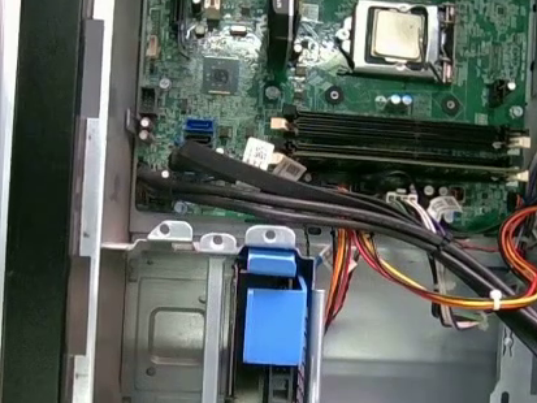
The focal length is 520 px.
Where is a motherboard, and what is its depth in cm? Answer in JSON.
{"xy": [358, 61], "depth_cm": 31.7}
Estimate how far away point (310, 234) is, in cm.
27.2
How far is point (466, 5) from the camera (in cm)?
32.6
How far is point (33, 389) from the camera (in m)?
0.155
